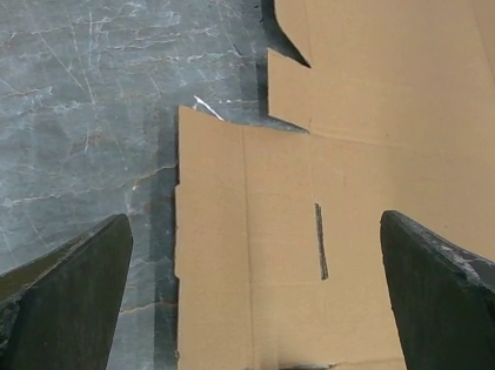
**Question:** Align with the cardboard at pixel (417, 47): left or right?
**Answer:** right

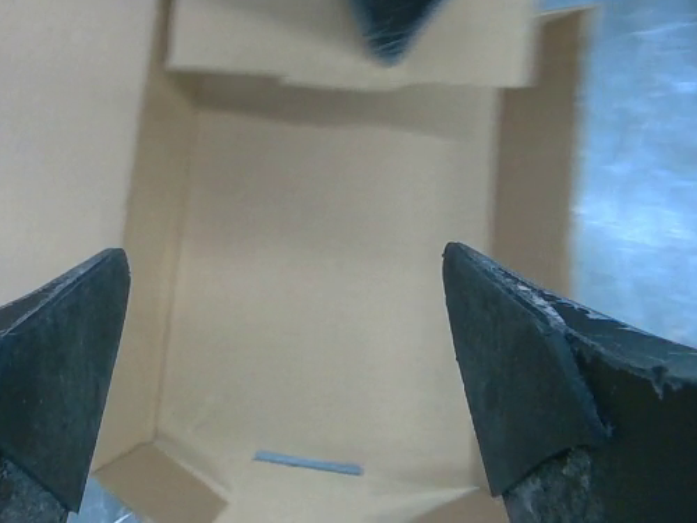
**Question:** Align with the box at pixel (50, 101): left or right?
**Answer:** left

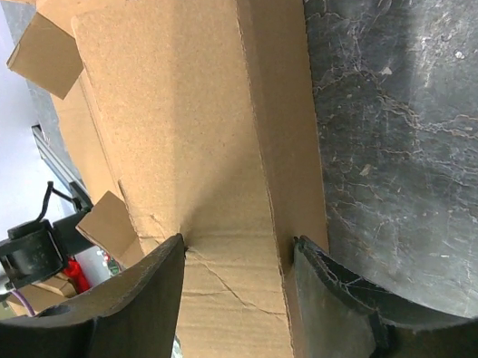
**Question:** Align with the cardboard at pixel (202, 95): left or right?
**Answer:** left

